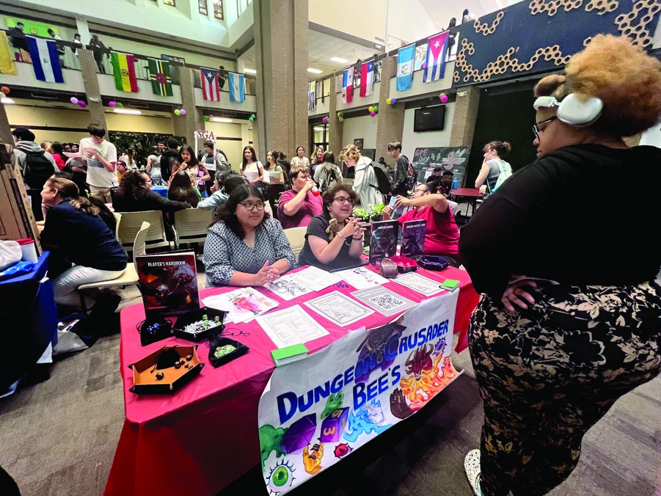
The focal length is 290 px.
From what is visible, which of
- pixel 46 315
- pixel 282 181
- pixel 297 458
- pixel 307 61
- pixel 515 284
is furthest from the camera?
pixel 307 61

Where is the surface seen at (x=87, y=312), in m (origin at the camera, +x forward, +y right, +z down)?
(2.60, -2.20, 0.58)

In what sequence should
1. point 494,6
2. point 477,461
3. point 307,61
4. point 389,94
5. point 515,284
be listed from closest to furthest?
point 515,284
point 477,461
point 307,61
point 389,94
point 494,6

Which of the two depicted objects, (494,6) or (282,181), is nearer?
(282,181)

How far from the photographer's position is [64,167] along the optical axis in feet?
17.0

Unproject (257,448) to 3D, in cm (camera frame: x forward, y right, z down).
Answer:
(116, -29, 81)

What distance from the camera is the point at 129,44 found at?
1092 centimetres

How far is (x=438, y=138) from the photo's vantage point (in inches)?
320

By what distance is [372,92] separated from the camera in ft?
31.0

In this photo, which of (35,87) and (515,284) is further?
(35,87)

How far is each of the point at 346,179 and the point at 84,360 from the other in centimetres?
713

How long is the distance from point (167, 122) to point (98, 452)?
14.7 meters

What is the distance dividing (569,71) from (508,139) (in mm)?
7158

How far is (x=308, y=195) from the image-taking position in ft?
10.2

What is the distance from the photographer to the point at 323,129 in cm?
1409

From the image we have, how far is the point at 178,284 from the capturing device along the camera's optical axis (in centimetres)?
124

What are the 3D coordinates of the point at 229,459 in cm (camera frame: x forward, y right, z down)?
(107, -38, 79)

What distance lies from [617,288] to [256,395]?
115 centimetres

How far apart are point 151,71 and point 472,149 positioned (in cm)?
1012

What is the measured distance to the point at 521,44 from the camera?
5551 mm

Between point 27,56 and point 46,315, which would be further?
point 27,56

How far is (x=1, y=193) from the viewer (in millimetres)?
2043

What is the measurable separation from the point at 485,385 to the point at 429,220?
1.52m
